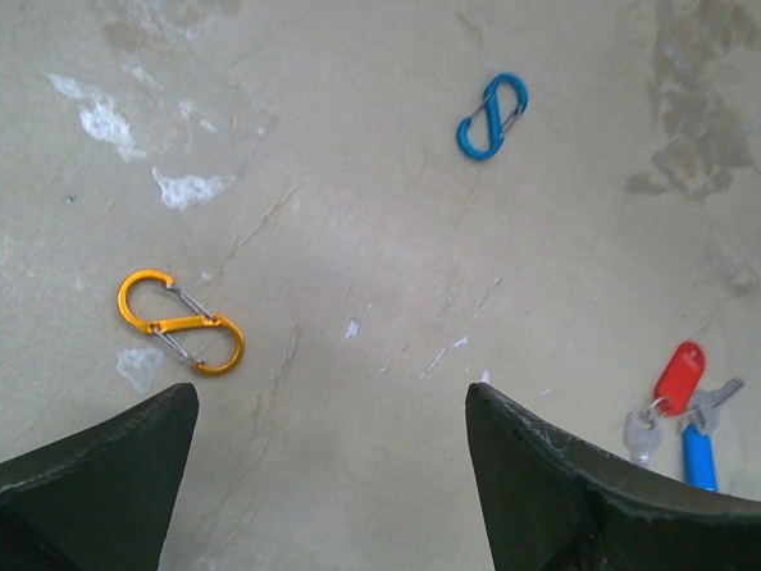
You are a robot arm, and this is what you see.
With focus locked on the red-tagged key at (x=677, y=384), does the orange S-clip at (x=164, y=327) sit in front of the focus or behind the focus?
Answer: In front of the focus
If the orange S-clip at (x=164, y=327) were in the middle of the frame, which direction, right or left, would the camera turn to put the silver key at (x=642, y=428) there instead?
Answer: Right
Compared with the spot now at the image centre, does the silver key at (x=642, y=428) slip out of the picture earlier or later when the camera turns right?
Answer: Later
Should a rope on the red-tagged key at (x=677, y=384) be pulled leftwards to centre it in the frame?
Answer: Yes
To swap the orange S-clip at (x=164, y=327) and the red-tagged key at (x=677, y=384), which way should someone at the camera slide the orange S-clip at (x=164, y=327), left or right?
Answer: Right
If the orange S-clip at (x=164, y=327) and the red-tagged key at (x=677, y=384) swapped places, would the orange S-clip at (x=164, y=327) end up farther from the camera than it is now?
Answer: Yes
